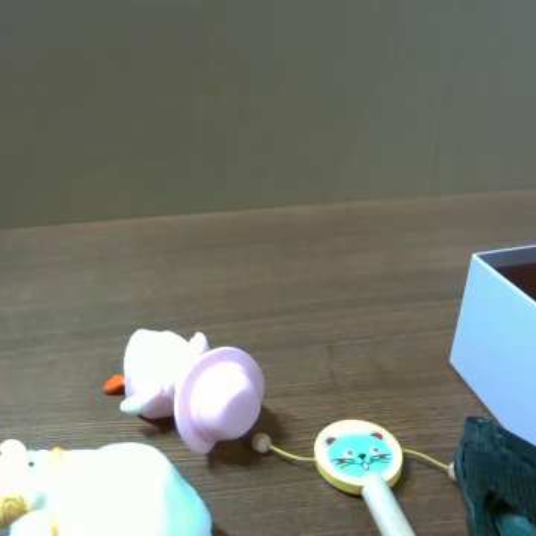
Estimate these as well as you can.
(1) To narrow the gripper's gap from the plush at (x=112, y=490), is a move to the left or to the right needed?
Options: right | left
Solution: left
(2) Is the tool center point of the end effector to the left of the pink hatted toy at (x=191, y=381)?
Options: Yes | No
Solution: No
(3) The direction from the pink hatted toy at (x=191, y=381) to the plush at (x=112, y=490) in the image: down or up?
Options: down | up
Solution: down
